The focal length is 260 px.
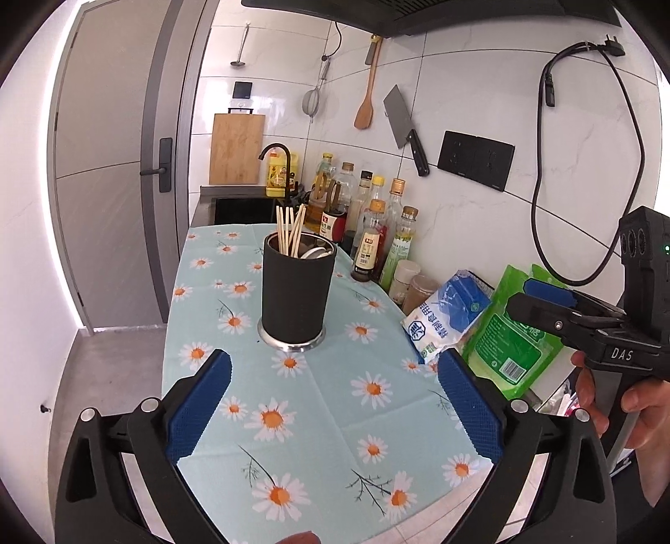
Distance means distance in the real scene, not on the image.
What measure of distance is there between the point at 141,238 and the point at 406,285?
1.347m

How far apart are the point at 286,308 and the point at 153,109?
4.074ft

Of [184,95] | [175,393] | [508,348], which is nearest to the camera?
[175,393]

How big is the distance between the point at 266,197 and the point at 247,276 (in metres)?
0.759

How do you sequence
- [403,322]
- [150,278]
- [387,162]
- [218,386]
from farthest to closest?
[150,278] → [387,162] → [403,322] → [218,386]

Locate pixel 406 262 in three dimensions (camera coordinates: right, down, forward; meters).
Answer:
(0.153, -0.039, 0.550)

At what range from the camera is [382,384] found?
1.213 ft

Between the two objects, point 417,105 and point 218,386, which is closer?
point 218,386

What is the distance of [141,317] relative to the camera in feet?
4.316

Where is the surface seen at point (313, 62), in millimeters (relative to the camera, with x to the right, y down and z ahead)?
(-114, -1091, 954)

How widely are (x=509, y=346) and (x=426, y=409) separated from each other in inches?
6.44

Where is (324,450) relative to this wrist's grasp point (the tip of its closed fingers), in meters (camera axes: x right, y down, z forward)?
(-0.015, 0.170, 0.133)

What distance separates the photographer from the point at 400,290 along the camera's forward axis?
1.792 feet

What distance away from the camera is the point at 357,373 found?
382 millimetres

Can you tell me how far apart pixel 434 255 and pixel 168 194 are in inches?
48.78

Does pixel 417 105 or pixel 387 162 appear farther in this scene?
pixel 387 162

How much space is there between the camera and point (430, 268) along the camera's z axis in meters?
0.552

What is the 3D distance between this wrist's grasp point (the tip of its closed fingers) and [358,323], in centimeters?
36.7

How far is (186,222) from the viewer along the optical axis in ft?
3.844

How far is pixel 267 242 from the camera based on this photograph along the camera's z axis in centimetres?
34.7

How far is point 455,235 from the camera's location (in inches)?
18.85

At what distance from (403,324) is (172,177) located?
48.66 inches

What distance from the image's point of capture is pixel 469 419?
0.256 feet

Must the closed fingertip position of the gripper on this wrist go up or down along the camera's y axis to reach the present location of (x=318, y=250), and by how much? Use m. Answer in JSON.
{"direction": "up", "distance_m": 0.079}

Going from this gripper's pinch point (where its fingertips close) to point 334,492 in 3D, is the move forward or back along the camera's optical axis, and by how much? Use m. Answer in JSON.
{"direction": "forward", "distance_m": 0.084}

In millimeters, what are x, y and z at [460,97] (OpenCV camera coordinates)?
(257, -379, 392)

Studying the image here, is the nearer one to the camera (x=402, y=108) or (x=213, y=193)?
(x=402, y=108)
